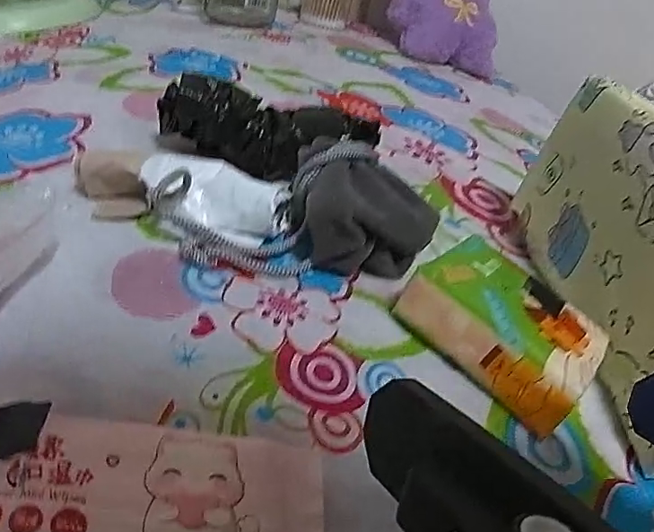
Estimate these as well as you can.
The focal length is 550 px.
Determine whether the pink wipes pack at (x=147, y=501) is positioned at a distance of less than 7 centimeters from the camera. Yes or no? no
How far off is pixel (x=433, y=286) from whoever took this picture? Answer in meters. Somewhere near 0.188 meters.
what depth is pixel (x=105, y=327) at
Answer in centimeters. Close to 16.5 centimeters.
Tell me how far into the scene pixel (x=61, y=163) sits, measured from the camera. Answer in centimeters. It's about 24.1 centimeters away.
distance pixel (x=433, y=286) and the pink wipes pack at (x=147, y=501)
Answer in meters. ~0.118 meters
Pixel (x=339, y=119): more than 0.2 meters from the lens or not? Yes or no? yes
